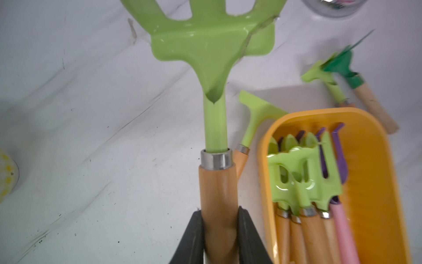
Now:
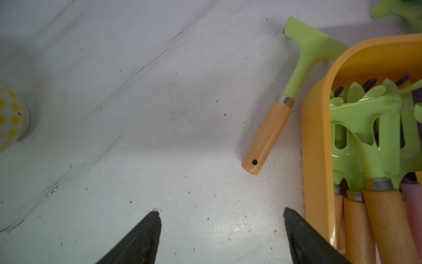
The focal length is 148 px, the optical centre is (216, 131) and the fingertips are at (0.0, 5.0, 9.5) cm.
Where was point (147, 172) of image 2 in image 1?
[133, 213]
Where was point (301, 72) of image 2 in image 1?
[252, 128]
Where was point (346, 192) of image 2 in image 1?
[291, 216]
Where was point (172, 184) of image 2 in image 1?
[156, 222]
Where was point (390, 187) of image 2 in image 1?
[313, 213]
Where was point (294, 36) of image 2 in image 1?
[246, 103]
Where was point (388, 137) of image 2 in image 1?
[314, 173]
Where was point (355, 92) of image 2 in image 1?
[290, 141]
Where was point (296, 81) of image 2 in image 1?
[250, 135]
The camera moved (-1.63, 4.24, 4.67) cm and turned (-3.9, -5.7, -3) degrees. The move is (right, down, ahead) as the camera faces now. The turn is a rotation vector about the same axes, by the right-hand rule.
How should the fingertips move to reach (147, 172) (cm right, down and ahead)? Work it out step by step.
In image 1: (133, 213)
Lens distortion: small, but non-square pixels can throw off triangulation
Depth ~ 18.9 cm
Right of the camera ~ -8.8 cm
Down from the camera ~ 4.9 cm
Offset = (right, down, depth) - fingertips = (-8.8, 4.9, 18.9) - (0.0, 5.0, 9.5) = (-8.8, -0.1, 9.4) cm
Between the fingers? no
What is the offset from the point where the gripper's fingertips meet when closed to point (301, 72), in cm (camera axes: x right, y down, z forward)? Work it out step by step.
In image 1: (252, 128)
Lens distortion: small, but non-square pixels can throw off triangulation
Depth ~ 15.5 cm
Right of the camera ~ 8.9 cm
Down from the camera ~ -5.8 cm
Offset = (right, down, depth) - fingertips = (8.9, -5.8, 15.5) - (0.0, 5.0, 9.5) = (8.9, -10.8, 6.0) cm
Between the fingers? no
